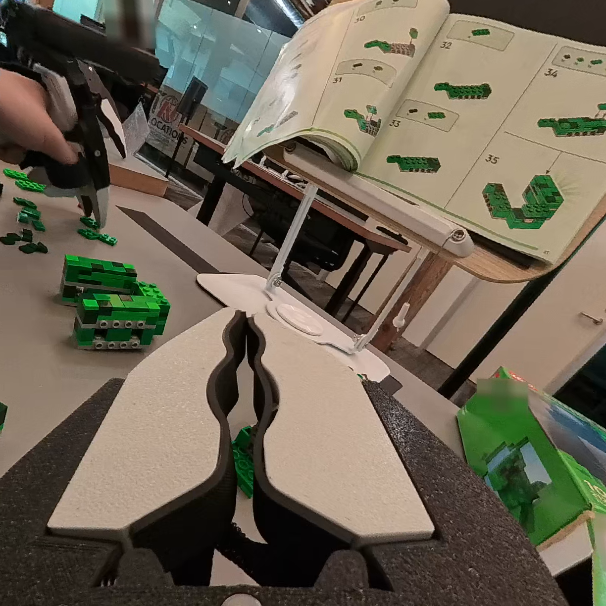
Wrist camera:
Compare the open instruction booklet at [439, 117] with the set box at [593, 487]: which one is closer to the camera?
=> the set box
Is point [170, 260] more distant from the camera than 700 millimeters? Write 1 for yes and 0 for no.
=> 0
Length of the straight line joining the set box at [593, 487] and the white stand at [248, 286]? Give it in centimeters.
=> 37.3 centimeters
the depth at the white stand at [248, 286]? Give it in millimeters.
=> 506 millimeters
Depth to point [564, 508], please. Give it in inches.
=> 9.5 inches
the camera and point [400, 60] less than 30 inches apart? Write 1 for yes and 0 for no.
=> 1
